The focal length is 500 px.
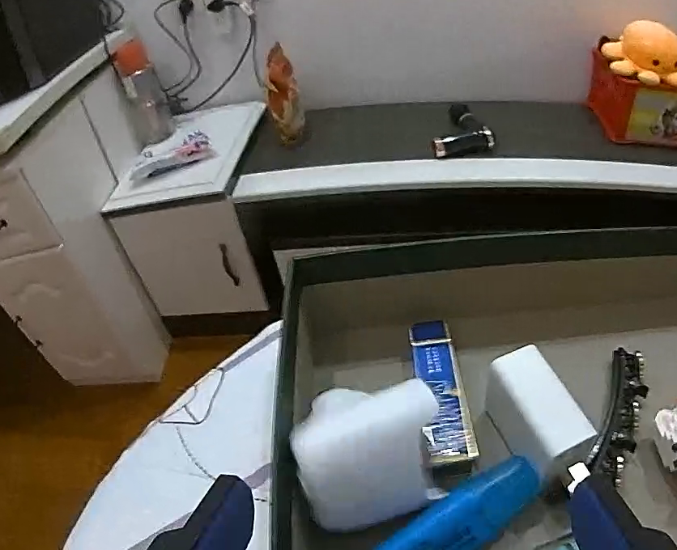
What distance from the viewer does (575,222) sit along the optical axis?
3.055ft

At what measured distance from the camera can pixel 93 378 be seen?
1182 millimetres

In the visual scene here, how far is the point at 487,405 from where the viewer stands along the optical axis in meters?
0.211

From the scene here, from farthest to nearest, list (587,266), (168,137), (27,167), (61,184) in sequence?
(168,137), (61,184), (27,167), (587,266)

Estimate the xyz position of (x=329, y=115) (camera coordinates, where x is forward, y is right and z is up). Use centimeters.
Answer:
(115.5, -2.8, 38.3)

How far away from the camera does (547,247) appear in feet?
0.732

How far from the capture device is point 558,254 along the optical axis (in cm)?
22.4

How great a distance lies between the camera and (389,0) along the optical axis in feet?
3.297

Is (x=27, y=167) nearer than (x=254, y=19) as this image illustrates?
Yes

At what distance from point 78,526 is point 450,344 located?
0.703 feet

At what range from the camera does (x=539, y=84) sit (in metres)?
1.095

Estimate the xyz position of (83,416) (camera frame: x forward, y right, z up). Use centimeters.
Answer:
(114.7, -68.0, -34.0)

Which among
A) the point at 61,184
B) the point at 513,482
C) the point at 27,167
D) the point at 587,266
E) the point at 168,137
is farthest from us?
the point at 168,137

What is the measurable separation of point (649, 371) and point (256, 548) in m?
0.212

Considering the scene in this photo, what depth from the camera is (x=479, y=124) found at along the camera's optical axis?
980mm

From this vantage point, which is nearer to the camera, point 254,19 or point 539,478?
point 539,478

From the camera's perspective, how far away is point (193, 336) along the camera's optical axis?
127.6 centimetres

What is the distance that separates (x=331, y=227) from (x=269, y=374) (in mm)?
764

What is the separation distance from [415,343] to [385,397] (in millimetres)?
67

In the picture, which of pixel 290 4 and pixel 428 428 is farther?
pixel 290 4

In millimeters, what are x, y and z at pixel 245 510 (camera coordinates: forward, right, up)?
(102, -22, -52)

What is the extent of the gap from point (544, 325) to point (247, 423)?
16.1 cm

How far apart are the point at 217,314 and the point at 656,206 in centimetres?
103.5
